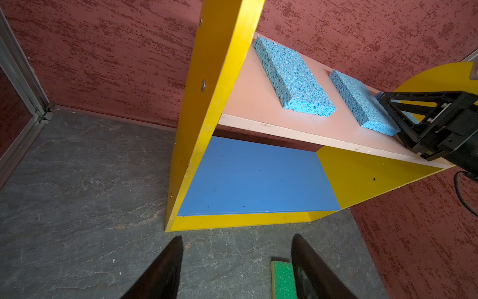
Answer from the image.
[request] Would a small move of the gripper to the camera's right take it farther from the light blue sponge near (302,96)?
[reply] no
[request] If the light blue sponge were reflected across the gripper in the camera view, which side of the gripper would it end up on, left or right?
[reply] left
